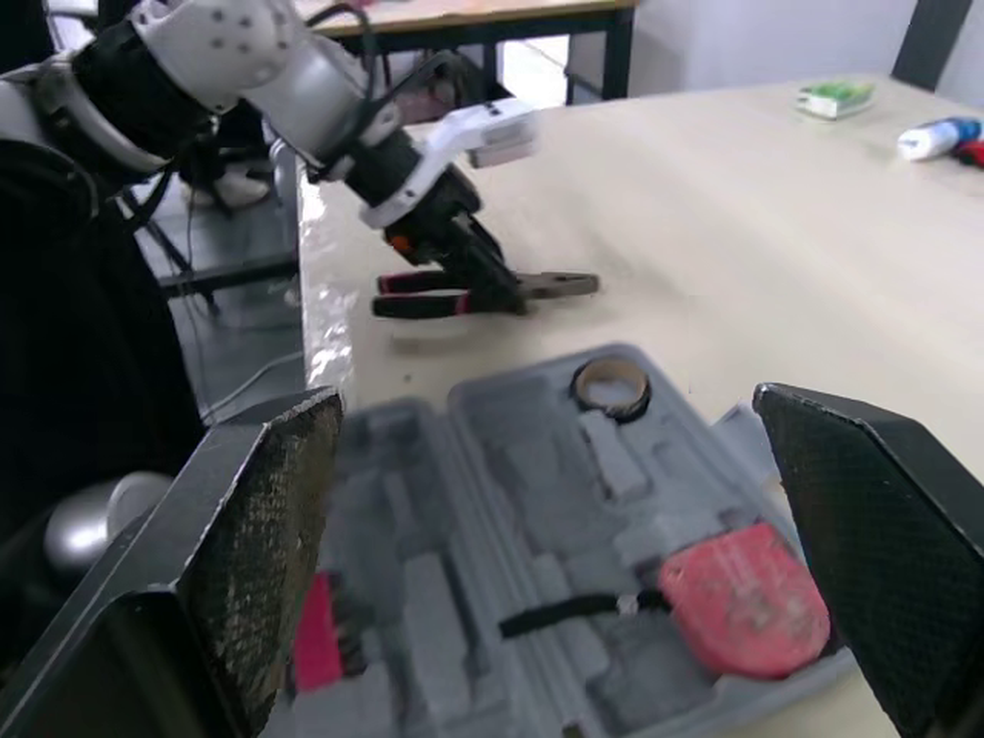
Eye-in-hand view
Q1. Considering only the red blocky tape measure and the tape roll, is the red blocky tape measure in the foreground or the background?
A1. the foreground

Q2. Which way should the camera pan to bring the red blocky tape measure to the middle of the frame: left or right?
A2. right

Q3. Counting pixel rows from the top of the image, which of the tape roll or the red blocky tape measure has the lower row index?
A3. the tape roll

Q4. If the gripper ignored the item closer to the image's bottom edge, which of the red blocky tape measure or the tape roll would it pick?
A4. the tape roll

